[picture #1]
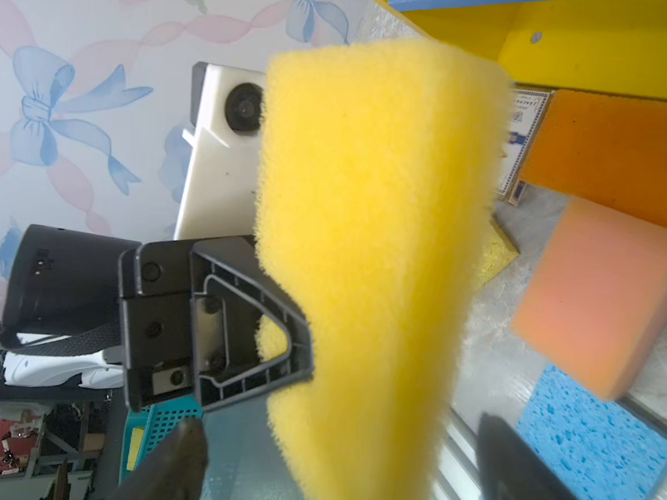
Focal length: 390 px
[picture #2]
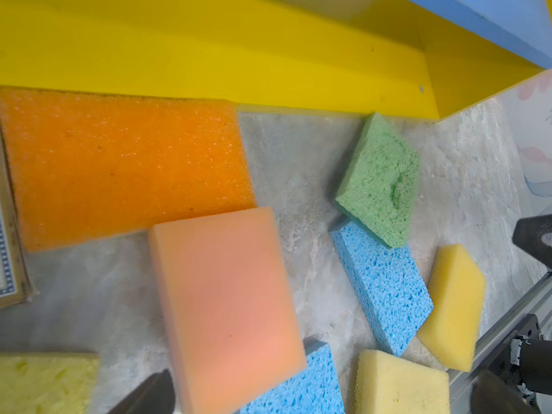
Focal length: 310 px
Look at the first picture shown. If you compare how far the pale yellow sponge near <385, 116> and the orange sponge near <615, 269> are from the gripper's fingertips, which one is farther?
The orange sponge.
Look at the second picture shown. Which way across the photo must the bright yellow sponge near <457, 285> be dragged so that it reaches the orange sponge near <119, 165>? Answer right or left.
Left.
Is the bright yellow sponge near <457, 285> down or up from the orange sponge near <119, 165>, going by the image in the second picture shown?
Down.
